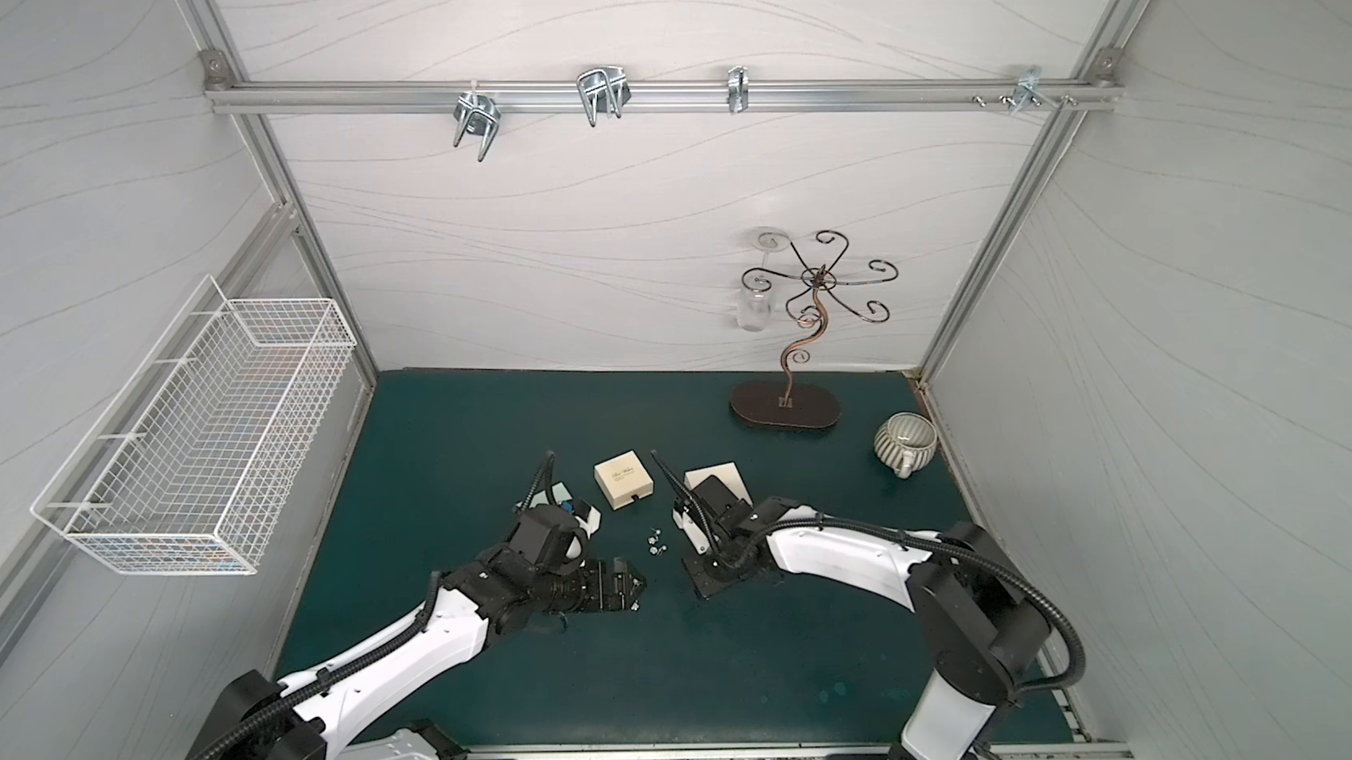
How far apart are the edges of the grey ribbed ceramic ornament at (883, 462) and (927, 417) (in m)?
0.132
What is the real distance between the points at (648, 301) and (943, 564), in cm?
80.4
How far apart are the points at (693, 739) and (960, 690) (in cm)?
40.7
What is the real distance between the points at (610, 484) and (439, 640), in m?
0.524
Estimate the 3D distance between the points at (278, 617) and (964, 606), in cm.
92.1
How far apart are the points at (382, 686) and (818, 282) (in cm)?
81.9
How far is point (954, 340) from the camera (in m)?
1.176
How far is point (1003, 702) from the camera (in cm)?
47.3
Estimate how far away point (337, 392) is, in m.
0.772
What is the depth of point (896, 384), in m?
1.248
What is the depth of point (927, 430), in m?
1.076
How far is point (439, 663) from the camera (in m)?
0.528
